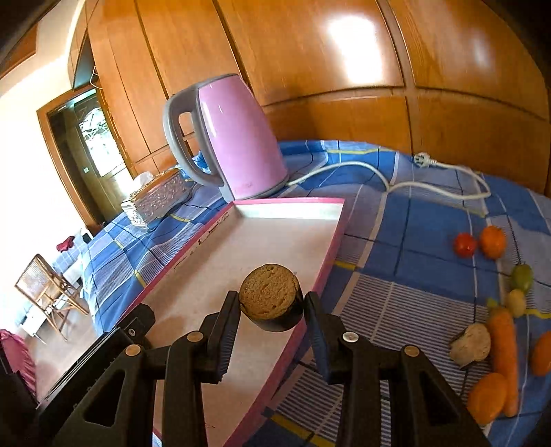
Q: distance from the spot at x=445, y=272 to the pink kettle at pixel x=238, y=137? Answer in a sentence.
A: The vector from the spot at x=445, y=272 to the pink kettle at pixel x=238, y=137 has a length of 34.8 cm.
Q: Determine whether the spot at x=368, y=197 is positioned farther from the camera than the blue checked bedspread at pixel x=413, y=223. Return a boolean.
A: true
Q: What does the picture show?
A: A robotic gripper is holding a small round object over a white board on a blue checked cloth, with a kettle and produce-like items nearby.
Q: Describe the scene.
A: A black gripper holds a small round brown-topped object above a white board with a pink edge. Around it, on a blue checked cloth, are a pink and grey kettle, a white cable and various fruits and vegetables, or imitations of them. Behind are glossy wooden panels, with a folding chair and a doorway off to the left.
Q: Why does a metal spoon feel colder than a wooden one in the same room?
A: Metal conducts heat away from your hand faster than wood does.
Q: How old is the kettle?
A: I can't tell the kettle's age from a photo.
